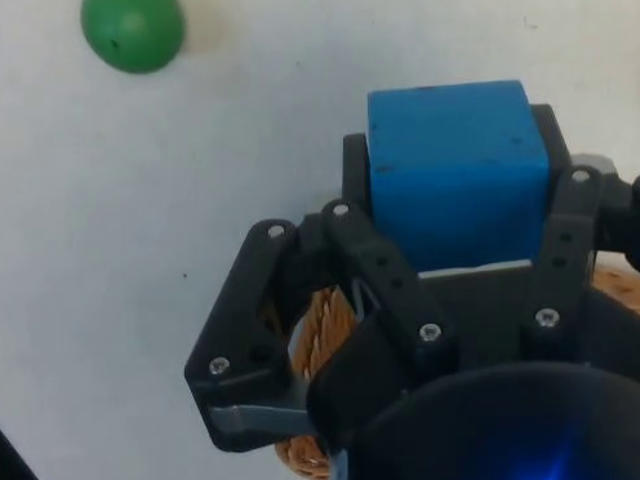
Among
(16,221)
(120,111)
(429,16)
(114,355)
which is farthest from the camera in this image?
(114,355)

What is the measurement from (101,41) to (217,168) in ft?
0.333

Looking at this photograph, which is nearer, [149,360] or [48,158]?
[48,158]

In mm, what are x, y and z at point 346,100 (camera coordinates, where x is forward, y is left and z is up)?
(391, -13, 69)

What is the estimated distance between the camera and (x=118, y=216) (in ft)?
1.471

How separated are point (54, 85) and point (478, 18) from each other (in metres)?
0.210

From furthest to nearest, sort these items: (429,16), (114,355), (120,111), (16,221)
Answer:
(114,355) > (16,221) > (120,111) > (429,16)

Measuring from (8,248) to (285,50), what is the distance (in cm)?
21.1

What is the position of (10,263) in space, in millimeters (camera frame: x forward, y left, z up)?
(477, 183, -14)

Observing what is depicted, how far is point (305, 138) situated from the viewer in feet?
1.335

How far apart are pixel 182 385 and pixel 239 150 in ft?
0.630

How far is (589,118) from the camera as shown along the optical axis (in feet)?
1.263

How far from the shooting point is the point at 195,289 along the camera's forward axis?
1.565ft

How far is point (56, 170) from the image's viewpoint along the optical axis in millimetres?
433

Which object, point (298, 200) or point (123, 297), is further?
point (123, 297)

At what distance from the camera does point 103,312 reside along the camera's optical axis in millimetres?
495

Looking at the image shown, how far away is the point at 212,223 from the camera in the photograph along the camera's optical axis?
446 mm

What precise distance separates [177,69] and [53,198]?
11.2 cm

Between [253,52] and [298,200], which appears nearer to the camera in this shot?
[253,52]

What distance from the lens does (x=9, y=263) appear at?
0.477 m

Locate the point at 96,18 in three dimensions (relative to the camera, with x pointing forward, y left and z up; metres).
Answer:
(0.335, 0.092, 0.091)

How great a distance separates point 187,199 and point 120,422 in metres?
0.206

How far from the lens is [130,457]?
58.2cm
